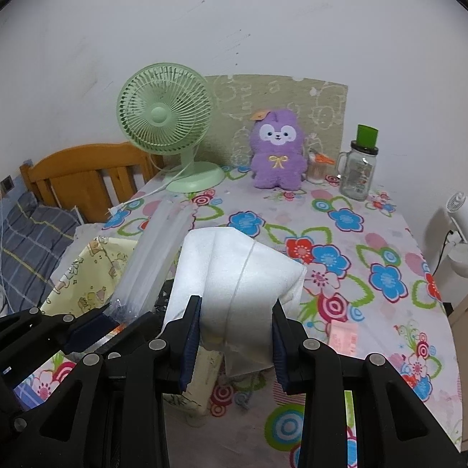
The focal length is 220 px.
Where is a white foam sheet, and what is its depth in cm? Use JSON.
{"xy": [240, 277], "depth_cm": 10.8}
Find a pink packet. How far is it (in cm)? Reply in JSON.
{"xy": [342, 333], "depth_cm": 24.3}
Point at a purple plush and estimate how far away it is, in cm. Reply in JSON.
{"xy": [276, 138], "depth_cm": 48.5}
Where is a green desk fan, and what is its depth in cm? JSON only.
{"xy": [164, 104], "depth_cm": 35.5}
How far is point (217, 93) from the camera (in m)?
0.514
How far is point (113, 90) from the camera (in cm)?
51.7
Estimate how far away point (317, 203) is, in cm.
47.9
